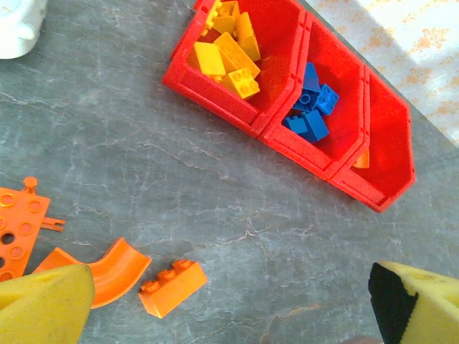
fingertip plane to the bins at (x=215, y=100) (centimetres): 22.7
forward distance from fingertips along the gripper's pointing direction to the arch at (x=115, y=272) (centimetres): 9.3
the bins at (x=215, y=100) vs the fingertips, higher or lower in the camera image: higher
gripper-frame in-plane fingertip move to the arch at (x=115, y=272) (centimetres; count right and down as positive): [-8.9, 9.4]
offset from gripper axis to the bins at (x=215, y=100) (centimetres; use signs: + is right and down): [-1.6, -1.2]
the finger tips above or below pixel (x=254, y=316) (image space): above
